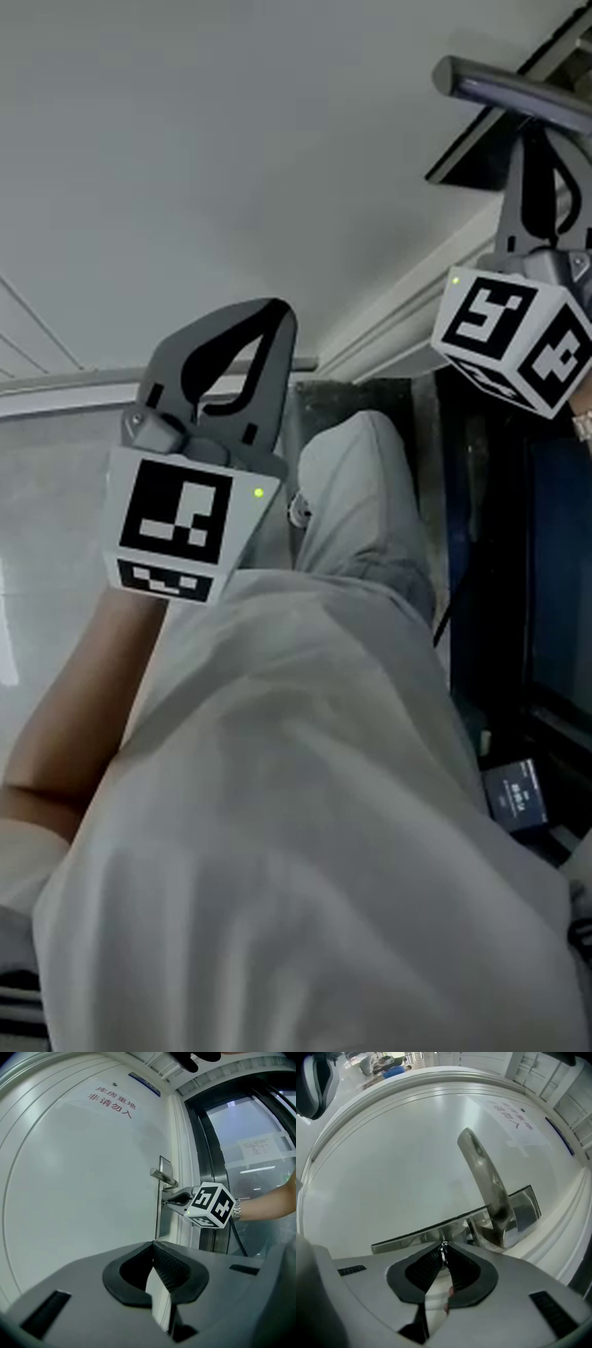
nearer item, the white door at pixel 81,1178 vs pixel 129,1199: the white door at pixel 81,1178
far object pixel 222,1207 vs pixel 108,1159: pixel 108,1159
spatial distance the white door at pixel 81,1178 to pixel 213,1244: 794 mm
depth diff pixel 213,1244 - pixel 180,1209: 259 mm
